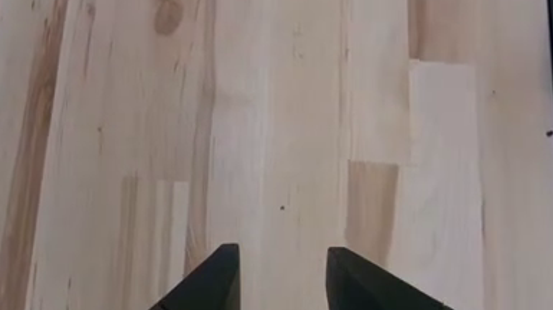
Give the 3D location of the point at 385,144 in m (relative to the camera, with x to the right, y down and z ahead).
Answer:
(0.067, -0.006, 0.295)

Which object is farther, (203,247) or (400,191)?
(400,191)

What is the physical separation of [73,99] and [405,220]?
0.215 meters

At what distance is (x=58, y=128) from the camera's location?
0.275 m

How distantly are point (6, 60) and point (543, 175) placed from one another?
0.342m

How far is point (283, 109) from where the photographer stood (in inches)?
11.57

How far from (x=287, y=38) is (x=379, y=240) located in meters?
0.140

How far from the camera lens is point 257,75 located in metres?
0.298

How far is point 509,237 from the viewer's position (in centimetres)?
28.8

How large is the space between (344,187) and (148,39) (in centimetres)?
15.4

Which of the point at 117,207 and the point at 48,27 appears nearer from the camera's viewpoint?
the point at 117,207

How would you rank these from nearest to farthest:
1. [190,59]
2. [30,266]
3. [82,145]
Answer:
1. [30,266]
2. [82,145]
3. [190,59]

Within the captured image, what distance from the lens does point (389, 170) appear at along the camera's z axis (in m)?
0.291

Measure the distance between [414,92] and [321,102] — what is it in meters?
0.060

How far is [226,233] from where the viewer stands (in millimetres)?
270

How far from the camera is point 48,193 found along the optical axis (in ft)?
0.868

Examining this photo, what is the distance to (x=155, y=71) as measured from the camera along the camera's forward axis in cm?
29.2

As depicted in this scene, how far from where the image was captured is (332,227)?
0.912 ft

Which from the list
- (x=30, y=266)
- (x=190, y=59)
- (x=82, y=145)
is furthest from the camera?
(x=190, y=59)

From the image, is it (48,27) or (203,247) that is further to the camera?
(48,27)

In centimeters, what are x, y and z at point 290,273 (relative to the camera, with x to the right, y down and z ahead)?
(0.8, 6.9, 26.8)

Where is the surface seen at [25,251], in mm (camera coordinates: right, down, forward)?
(-146, 56, 254)

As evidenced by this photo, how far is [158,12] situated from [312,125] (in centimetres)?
12.3
